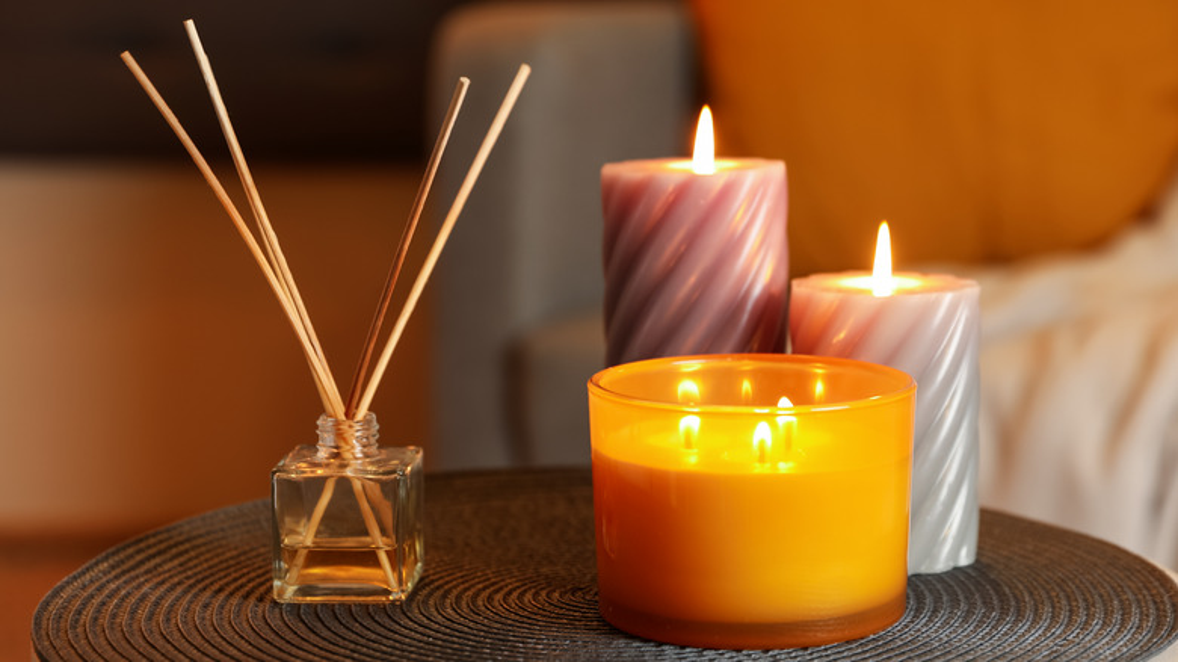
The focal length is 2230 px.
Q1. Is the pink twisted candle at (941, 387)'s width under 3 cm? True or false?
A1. false

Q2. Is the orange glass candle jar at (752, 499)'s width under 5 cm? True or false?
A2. false

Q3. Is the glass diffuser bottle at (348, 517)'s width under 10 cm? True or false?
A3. true

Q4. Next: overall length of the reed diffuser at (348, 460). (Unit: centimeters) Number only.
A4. 22.2

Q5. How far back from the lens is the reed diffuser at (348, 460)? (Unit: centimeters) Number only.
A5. 82.7

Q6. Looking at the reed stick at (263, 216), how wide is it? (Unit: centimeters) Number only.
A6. 0.4

